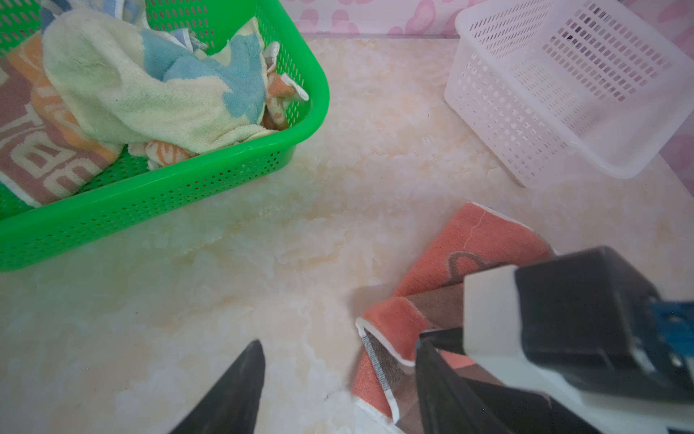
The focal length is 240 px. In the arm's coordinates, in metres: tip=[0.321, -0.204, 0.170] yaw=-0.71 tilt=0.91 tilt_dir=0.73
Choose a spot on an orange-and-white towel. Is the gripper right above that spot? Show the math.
Orange-and-white towel: at (166, 153)
Spot straight below the gripper: (308, 345)
Gap right in the picture ≈ -0.138 m
Gap up in the picture ≈ 0.148 m
Picture right, in the arm's axes = (cos(yaw), sin(yaw)) = (cos(-0.71), sin(-0.71)) = (0.758, -0.652)
Picture up, in the arm's axes = (-sin(yaw), cos(yaw)) = (0.652, 0.758)
Move = gap right · picture right + gap up · picture up = -0.138 · (0.758, -0.652) + 0.148 · (0.652, 0.758) = (-0.008, 0.202) m
Goal = tip + move = (0.321, -0.204) + (-0.008, 0.202) = (0.313, -0.002) m
Distance to move = √((-0.008)² + 0.202²) = 0.202 m
Lined up (within 0.02 m)? 0.202 ≥ 0.02, so no
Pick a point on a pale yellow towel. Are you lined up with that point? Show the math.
Pale yellow towel: at (124, 86)
Spot straight below the gripper: (308, 345)
Gap right in the picture ≈ -0.149 m
Gap up in the picture ≈ 0.164 m
Picture right, in the arm's axes = (cos(yaw), sin(yaw)) = (cos(-0.71), sin(-0.71)) = (0.758, -0.652)
Picture up, in the arm's axes = (-sin(yaw), cos(yaw)) = (0.652, 0.758)
Move = gap right · picture right + gap up · picture up = -0.149 · (0.758, -0.652) + 0.164 · (0.652, 0.758) = (-0.006, 0.221) m
Goal = tip + move = (0.321, -0.204) + (-0.006, 0.221) = (0.315, 0.017) m
Distance to move = √((-0.006)² + 0.221²) = 0.221 m
Lined up (within 0.02 m)? 0.221 ≥ 0.02, so no
